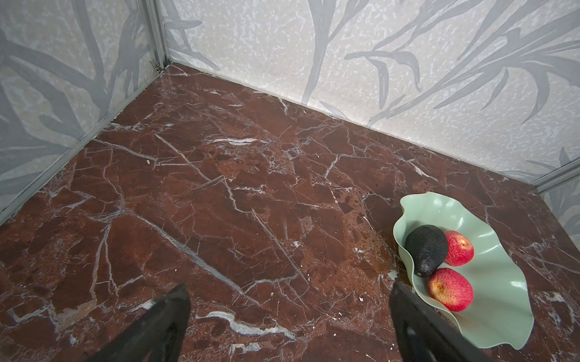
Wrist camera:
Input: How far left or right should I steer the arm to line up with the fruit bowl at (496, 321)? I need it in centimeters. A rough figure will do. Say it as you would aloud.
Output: thirty-two centimetres right
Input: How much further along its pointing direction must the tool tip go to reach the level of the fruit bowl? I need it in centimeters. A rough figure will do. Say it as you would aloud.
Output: twelve centimetres
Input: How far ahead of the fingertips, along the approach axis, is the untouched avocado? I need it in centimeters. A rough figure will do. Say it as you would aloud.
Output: nineteen centimetres
